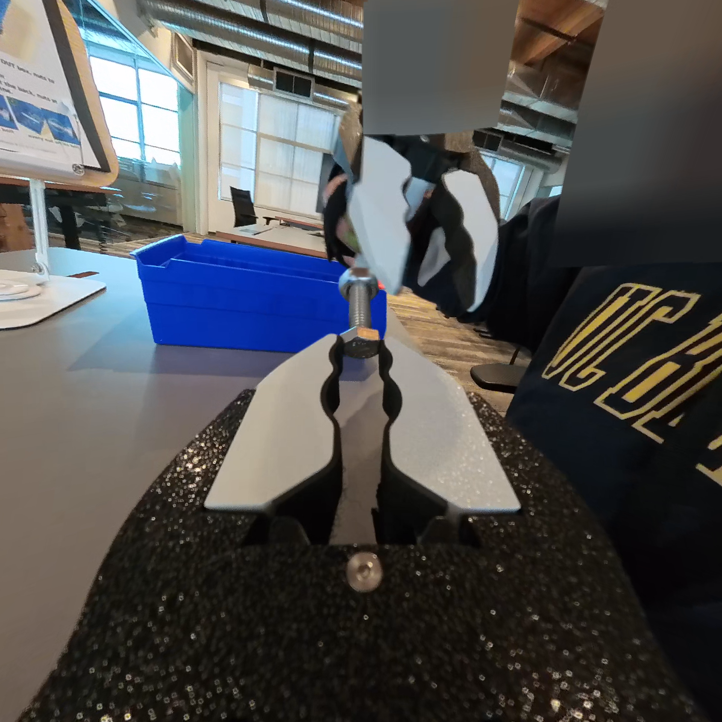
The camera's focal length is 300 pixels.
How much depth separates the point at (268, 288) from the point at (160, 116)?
450.2 centimetres
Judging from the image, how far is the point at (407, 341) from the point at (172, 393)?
37.9 centimetres
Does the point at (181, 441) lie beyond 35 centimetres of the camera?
no
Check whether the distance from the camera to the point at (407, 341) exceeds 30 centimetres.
yes
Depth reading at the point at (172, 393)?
28.1 centimetres
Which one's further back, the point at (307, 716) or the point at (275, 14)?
the point at (275, 14)
